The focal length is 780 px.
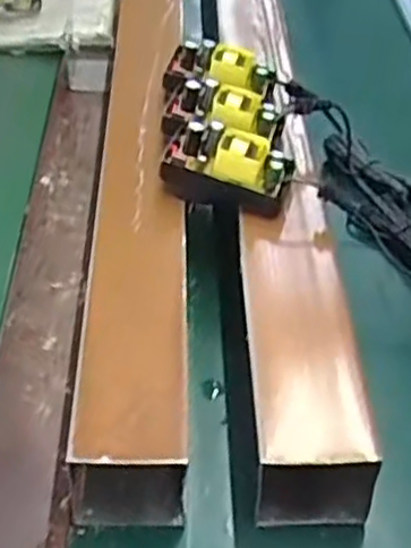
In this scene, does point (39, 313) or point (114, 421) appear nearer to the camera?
point (114, 421)

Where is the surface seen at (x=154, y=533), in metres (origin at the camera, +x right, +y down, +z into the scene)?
(-0.023, 0.115, 0.350)

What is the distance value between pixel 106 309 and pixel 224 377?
0.086m

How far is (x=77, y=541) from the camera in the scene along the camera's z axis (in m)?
0.344

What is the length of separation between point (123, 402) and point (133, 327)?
40 mm

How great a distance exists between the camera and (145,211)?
1.401 ft

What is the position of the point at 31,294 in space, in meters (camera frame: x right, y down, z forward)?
(-0.101, 0.012, 0.449)

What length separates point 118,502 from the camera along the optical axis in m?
0.358

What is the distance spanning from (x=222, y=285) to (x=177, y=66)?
15.5cm

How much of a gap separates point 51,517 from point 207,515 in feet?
0.230

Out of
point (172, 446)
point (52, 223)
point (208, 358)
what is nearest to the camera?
point (172, 446)

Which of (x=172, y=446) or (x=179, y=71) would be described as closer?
(x=172, y=446)

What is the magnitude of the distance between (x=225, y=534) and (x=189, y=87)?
256mm

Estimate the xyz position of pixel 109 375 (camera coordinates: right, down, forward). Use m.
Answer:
(-0.042, 0.044, 0.341)

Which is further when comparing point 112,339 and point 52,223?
point 52,223

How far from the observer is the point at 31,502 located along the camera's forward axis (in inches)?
13.91

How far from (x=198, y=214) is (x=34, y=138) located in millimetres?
190

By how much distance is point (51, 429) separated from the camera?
0.382m

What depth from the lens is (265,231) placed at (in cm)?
42.9

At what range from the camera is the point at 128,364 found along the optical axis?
34.6cm

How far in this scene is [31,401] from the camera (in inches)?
15.53

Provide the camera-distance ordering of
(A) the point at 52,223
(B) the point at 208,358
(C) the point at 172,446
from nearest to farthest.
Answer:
(C) the point at 172,446
(B) the point at 208,358
(A) the point at 52,223

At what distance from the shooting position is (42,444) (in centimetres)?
37.4
